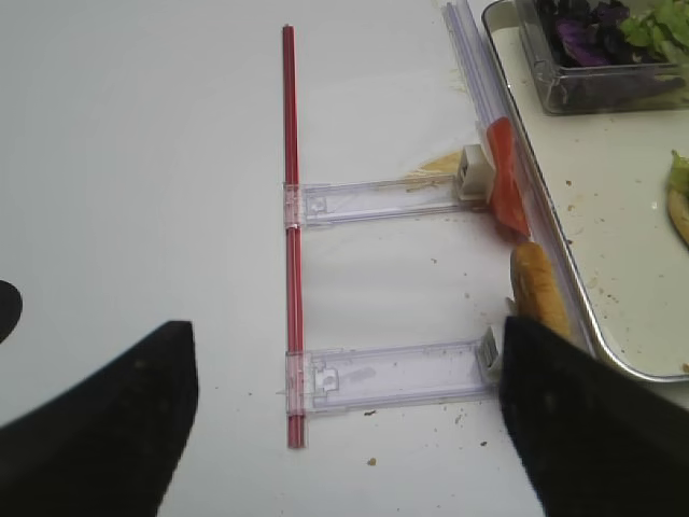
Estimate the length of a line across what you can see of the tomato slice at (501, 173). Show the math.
Actual size ≈ 7.4 cm
Opposite edges: (493, 123), (510, 227)
Size in the image = √((510 - 493)² + (227 - 123)²) = 105 px
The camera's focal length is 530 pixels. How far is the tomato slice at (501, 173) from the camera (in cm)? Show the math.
Depth = focal length × actual size / size in the image = 530 × 7.4 / 105 = 37.4 cm
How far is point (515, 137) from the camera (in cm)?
42.1
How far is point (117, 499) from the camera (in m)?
0.08
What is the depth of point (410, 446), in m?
0.31
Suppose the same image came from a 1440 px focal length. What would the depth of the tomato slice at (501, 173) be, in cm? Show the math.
Depth = focal length × actual size / size in the image = 1440 × 7.4 / 105 = 101.5 cm
